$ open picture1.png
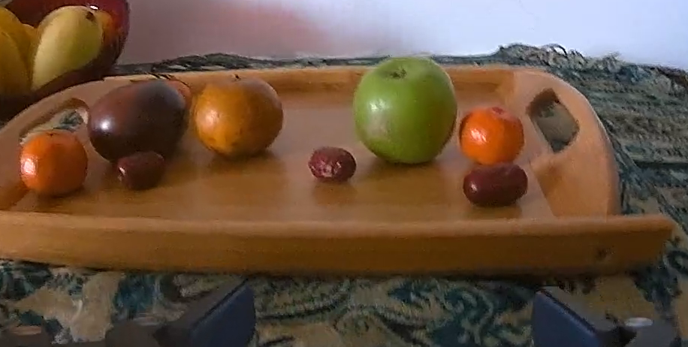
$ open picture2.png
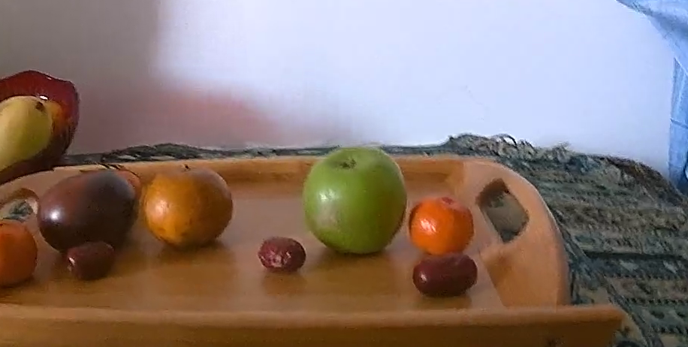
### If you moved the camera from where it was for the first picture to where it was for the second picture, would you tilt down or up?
up

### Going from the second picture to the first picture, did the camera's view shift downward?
yes

